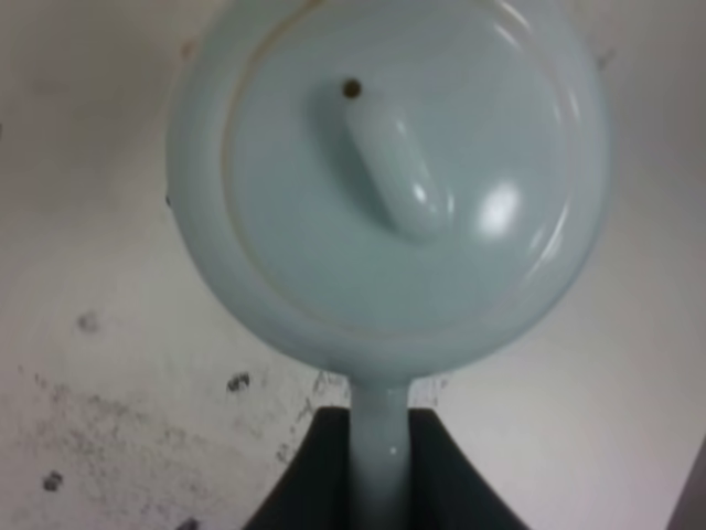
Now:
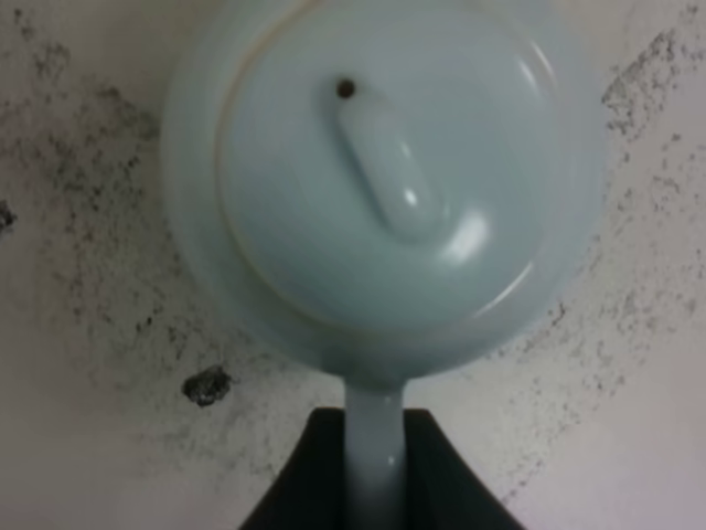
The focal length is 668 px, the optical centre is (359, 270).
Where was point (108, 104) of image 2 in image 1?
[97, 407]
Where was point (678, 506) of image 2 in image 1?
hidden
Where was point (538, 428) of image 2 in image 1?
hidden
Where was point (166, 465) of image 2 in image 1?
out of view
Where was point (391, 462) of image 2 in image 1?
moved
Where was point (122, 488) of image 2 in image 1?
out of view
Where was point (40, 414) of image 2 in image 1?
out of view
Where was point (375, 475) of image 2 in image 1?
moved
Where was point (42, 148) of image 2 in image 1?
[69, 441]
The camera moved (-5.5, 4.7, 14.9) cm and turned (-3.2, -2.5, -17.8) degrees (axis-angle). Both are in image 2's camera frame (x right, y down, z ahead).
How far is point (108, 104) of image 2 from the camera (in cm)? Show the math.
Same point in image 1: (97, 407)
Lens distortion: small
With the camera's turn undone = (97, 407) rotated by (3.2, 2.5, 17.8) degrees = (108, 287)
Parallax in y = 287 - 104 = 183 px
Pixels from centre = 287 - 270 = 17 px
Depth = (focal length * move down - pixels from centre * move ahead) / parallax = (668 * 4.7 - 17 * 14.9) / 183 = (3139.6 - 253.3) / 183 = 2886.3 / 183 = 15.8 cm
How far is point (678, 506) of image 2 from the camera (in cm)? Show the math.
Same point in image 1: hidden, so can't triangulate
Estimated depth ≈ 18.5 cm
